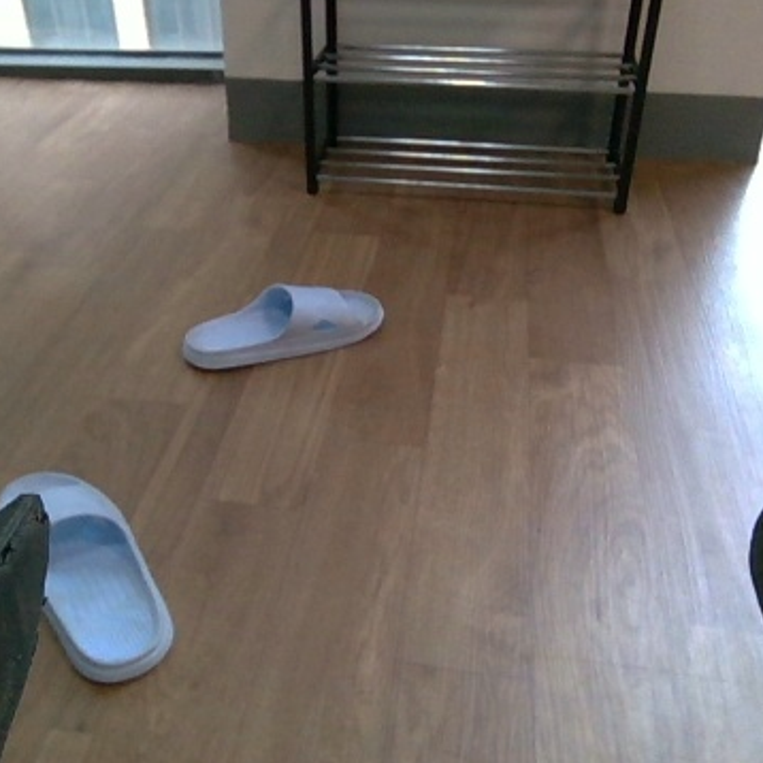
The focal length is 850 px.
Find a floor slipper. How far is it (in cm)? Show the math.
Position in the image: (290, 322)
Edge pixels: (185, 339), (380, 303)
Size in the image = √((380 - 185)² + (339 - 303)²) = 198 px
Actual size ≈ 24.1 cm
Distance = focal length × actual size / size in the image = 850 × 24.1 / 198 = 103.5 cm
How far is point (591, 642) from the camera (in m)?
0.681
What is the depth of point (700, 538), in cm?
76.8
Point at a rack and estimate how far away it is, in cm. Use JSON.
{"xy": [446, 165], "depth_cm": 148.0}
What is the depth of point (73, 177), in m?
1.493
